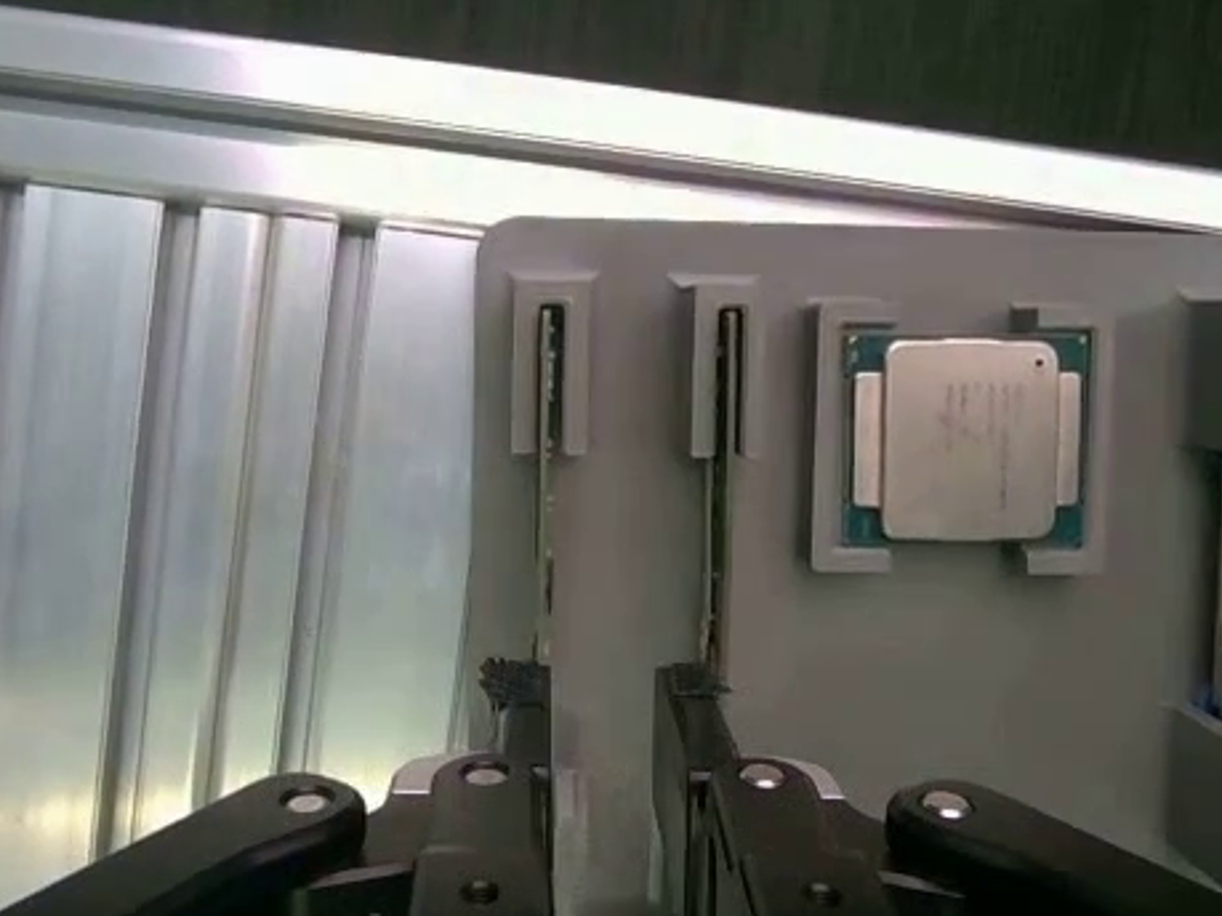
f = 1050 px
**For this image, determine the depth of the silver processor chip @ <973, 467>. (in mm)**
about 223 mm

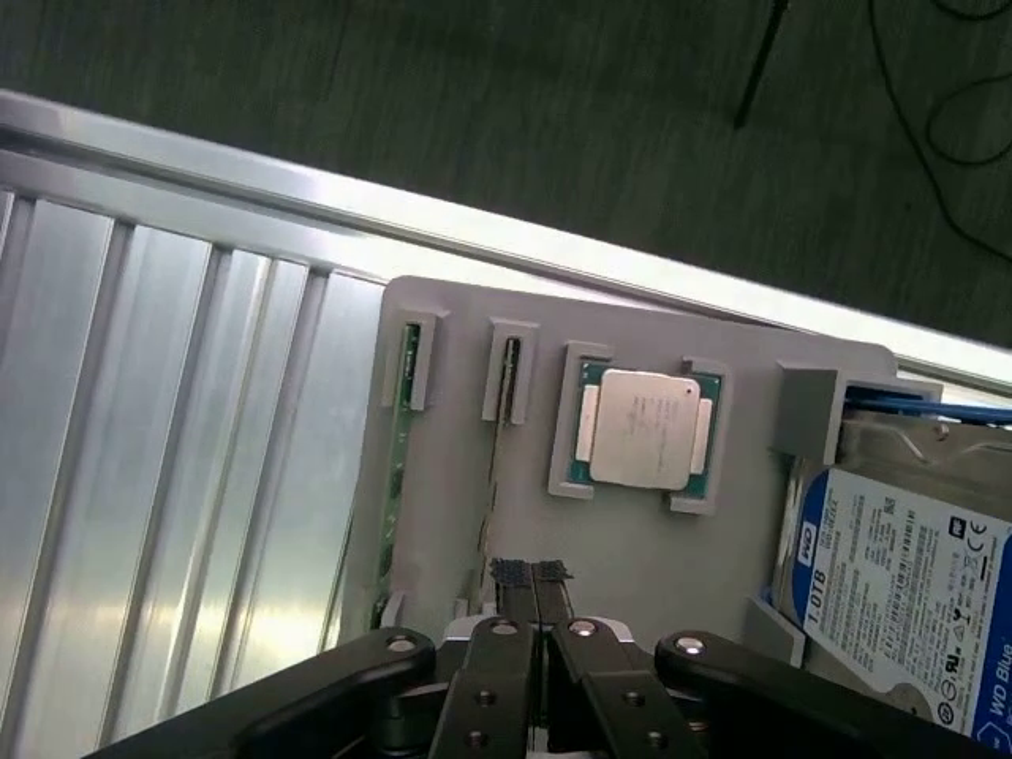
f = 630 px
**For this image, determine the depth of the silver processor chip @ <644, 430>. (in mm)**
about 234 mm

